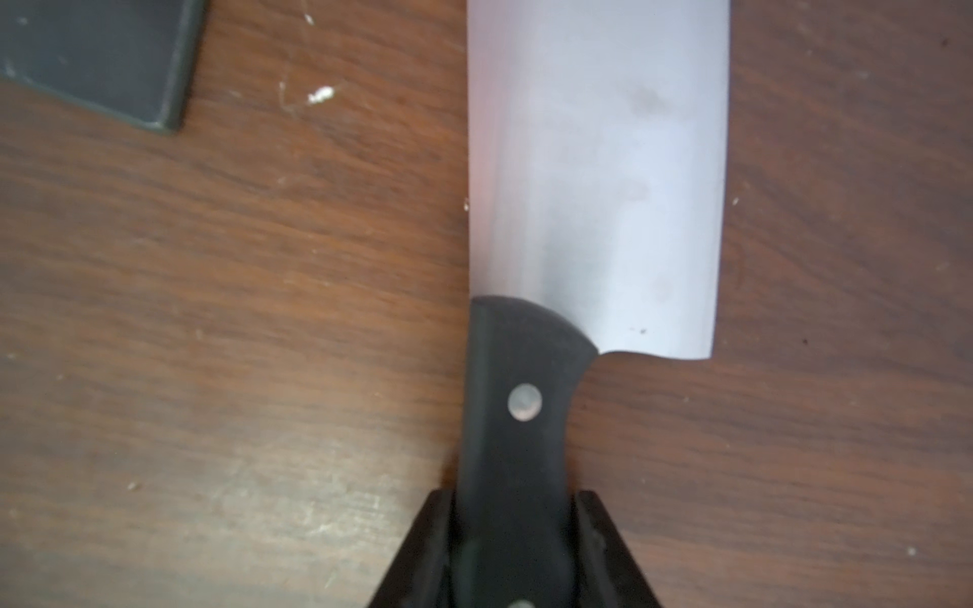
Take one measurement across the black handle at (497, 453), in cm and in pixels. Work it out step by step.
True span ≈ 2.4 cm
Opposite edges: (460, 451), (564, 459)
Span in pixels = sqrt((564 - 460)^2 + (459 - 451)^2) = 104 px
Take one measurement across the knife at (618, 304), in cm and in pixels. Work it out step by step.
True span ≈ 6.9 cm
Opposite edges: (471, 300), (715, 307)
Span in pixels = sqrt((715 - 471)^2 + (307 - 300)^2) = 244 px
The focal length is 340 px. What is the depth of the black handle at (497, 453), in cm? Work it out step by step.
Distance = focal length * true span / span in pixels = 340 * 2.4 / 104 = 7.8 cm
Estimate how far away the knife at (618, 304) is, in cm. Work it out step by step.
Distance = focal length * true span / span in pixels = 340 * 6.9 / 244 = 9.6 cm
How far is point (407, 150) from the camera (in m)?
0.09
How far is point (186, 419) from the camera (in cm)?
8.8
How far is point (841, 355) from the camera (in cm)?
10.4
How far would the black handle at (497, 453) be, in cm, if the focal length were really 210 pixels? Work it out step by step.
Distance = focal length * true span / span in pixels = 210 * 2.4 / 104 = 4.8 cm
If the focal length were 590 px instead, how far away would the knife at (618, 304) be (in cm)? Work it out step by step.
Distance = focal length * true span / span in pixels = 590 * 6.9 / 244 = 16.7 cm
